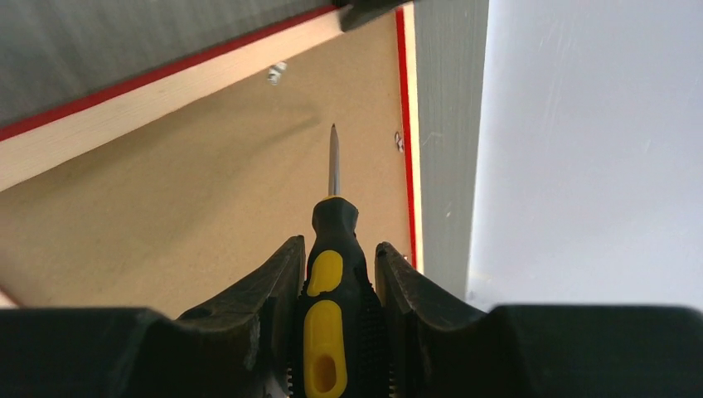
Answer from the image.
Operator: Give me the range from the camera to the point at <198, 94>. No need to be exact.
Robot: 188 millimetres
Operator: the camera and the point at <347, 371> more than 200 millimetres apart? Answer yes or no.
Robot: no
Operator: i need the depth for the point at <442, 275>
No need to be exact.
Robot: 618 millimetres
